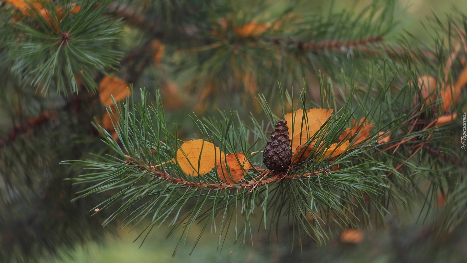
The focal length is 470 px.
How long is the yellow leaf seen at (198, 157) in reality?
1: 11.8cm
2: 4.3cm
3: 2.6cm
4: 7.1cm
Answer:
2
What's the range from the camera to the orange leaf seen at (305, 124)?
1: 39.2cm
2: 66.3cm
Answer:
1
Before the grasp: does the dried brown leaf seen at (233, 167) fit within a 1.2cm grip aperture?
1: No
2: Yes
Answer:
1
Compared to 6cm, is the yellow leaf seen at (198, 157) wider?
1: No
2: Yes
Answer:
1
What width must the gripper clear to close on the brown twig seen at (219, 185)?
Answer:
0.5cm
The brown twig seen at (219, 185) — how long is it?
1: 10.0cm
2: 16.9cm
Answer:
2
